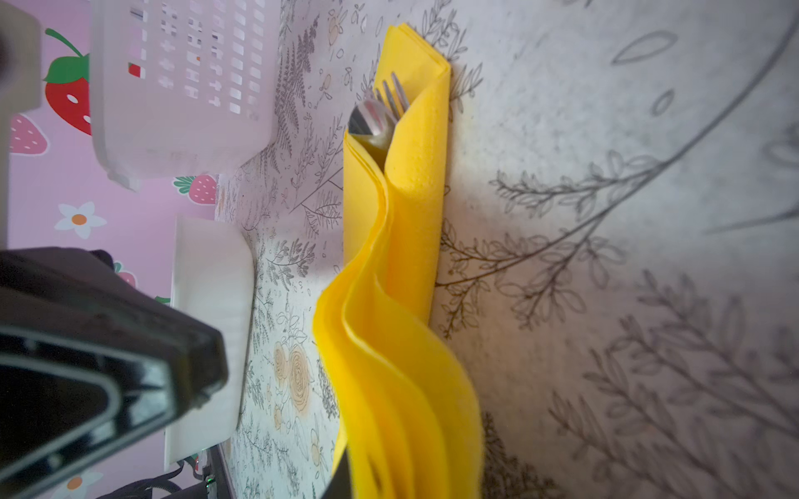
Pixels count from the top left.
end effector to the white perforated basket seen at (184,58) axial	6.2 inches.
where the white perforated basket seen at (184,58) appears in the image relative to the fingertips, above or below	Above.
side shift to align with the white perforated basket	Left by 5.4 inches.
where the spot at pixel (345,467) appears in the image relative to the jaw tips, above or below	Below.
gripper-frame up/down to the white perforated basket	Up by 4.2 inches.
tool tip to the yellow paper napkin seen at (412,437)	1.4 inches.
